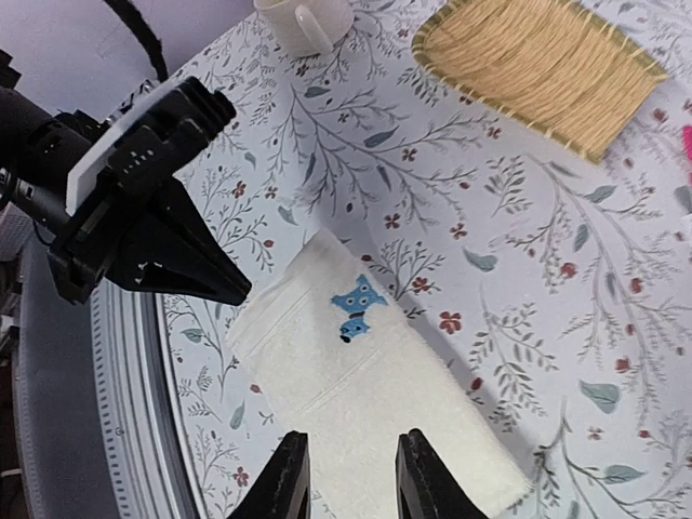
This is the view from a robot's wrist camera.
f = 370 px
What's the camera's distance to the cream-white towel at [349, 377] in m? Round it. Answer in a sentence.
In camera coordinates, the cream-white towel at [349, 377] has a depth of 0.27 meters.
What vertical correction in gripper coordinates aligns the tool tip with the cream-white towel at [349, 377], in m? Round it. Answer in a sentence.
The up/down offset of the cream-white towel at [349, 377] from the tool axis, in the tool frame, is 0.11 meters down.
